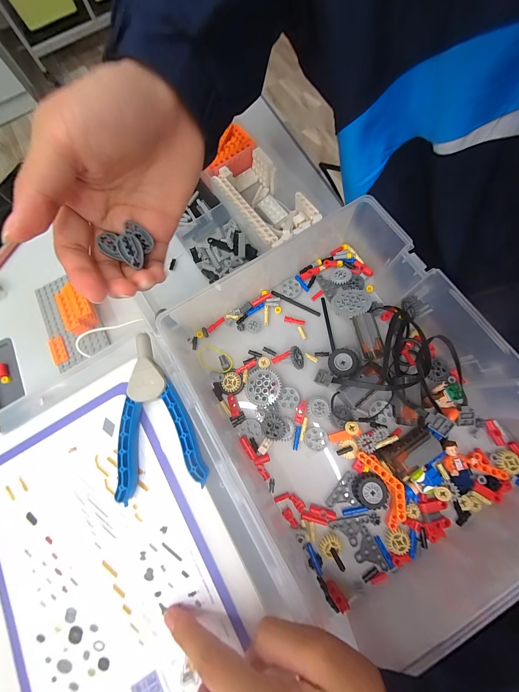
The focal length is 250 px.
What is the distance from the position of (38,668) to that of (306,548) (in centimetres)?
20.6

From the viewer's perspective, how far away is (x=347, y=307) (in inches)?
10.37

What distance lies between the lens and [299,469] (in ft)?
0.806

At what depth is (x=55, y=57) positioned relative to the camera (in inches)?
54.24

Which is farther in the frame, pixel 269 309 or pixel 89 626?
pixel 269 309

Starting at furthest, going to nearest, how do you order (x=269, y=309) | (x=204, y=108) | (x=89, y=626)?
(x=269, y=309)
(x=89, y=626)
(x=204, y=108)

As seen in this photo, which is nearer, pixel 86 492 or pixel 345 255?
pixel 86 492

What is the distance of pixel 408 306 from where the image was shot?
25.6cm

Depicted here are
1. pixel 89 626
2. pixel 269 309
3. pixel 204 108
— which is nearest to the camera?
pixel 204 108

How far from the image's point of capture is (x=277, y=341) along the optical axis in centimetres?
28.2

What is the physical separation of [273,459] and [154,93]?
28.4 cm

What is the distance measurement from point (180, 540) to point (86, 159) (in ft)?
0.831

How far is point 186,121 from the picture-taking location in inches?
5.77

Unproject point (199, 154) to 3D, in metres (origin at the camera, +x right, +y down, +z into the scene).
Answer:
(-0.040, -0.127, 0.163)

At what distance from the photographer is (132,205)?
0.172 m

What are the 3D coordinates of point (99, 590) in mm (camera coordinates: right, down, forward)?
(-116, 178, 179)

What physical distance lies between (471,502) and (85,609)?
327mm

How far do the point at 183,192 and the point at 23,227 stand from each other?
0.096m

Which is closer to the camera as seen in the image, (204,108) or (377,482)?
(204,108)

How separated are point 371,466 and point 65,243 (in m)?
0.295

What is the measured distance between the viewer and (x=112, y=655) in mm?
168

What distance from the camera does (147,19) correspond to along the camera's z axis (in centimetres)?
12.9

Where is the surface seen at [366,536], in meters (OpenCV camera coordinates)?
(0.098, 0.175, 0.225)
